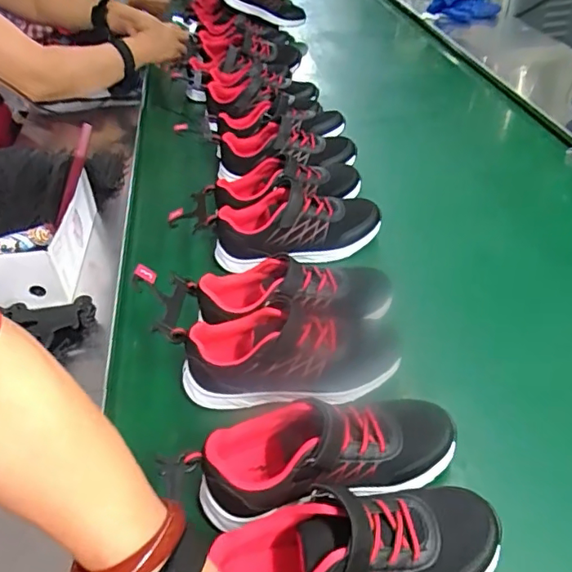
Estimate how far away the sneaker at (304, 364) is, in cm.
56.7
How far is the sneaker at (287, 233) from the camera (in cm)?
75.0
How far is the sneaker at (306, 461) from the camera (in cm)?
46.8
